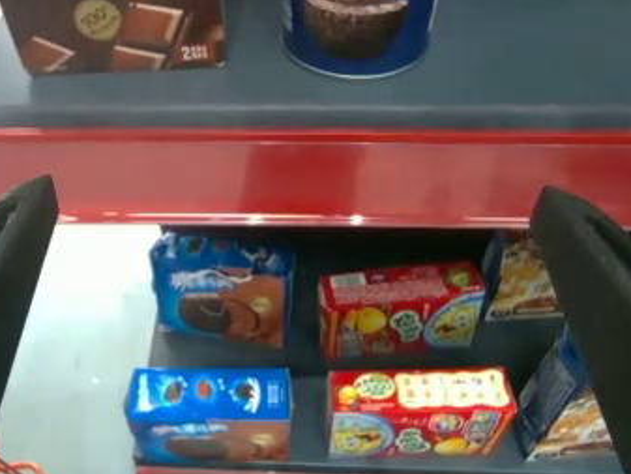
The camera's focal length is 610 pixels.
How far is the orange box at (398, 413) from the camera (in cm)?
46.5
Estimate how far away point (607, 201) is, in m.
0.235
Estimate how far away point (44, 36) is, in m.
0.239
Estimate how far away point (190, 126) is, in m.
0.240
